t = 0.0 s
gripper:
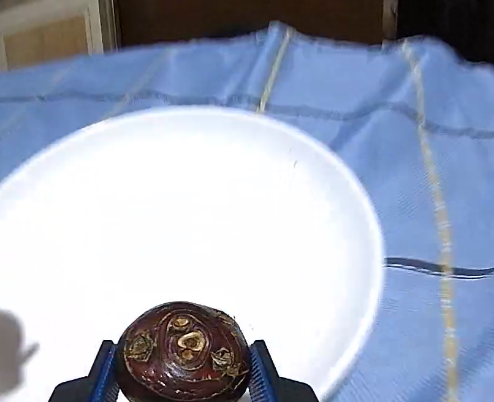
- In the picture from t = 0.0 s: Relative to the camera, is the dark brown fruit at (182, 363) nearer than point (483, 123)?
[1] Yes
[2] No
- [1]
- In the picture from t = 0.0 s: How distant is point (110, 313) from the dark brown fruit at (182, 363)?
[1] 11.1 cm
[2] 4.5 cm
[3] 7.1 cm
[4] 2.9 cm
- [1]
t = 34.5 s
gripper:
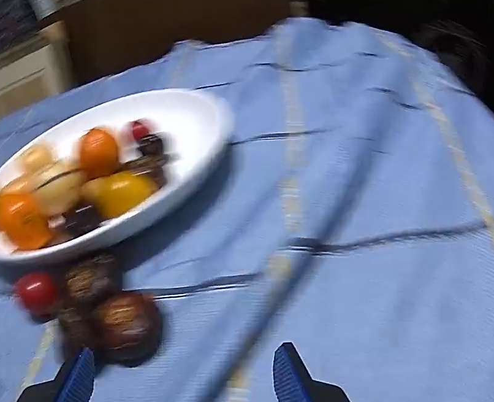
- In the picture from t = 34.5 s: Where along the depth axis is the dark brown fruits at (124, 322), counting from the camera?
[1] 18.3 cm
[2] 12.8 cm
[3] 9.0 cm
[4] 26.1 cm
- [1]
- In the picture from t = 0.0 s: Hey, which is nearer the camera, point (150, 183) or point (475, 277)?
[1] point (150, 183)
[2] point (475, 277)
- [2]
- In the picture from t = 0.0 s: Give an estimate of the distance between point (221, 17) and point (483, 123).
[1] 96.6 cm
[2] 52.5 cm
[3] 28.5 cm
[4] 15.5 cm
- [1]
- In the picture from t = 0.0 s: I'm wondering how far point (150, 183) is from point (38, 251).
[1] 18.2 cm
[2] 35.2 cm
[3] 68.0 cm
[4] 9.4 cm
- [4]
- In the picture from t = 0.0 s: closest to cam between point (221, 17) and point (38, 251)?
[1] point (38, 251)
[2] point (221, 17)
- [1]
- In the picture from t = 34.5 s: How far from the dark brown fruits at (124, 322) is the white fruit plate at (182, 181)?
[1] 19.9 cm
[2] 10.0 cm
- [2]
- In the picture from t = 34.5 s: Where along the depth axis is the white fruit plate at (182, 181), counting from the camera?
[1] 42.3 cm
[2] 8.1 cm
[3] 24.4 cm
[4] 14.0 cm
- [3]
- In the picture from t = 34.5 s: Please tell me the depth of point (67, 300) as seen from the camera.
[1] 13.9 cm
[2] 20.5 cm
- [2]
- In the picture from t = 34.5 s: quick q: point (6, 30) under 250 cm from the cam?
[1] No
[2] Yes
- [2]
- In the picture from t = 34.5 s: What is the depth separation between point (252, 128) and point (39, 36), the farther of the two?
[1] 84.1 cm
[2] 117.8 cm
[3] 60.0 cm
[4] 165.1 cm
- [1]
